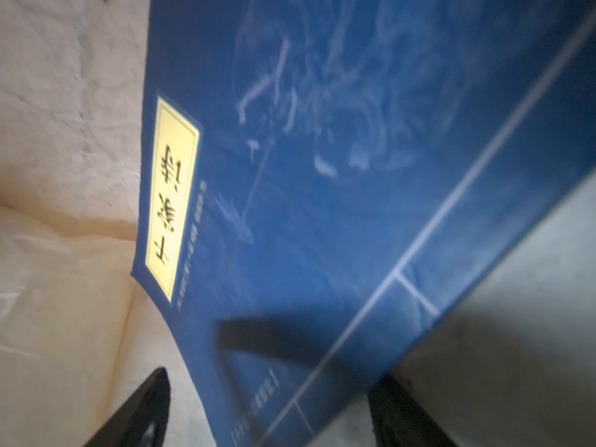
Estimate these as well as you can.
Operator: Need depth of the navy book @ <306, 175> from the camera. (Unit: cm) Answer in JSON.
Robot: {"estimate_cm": 6.8}
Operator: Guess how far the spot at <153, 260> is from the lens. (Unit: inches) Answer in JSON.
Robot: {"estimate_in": 5.7}
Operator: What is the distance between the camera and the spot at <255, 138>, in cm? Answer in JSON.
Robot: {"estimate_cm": 7.6}
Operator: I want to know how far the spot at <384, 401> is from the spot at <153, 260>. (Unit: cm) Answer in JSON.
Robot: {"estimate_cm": 12.7}
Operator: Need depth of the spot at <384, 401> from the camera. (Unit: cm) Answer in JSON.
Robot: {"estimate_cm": 8.5}
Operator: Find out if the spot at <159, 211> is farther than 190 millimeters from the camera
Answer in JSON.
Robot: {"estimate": false}
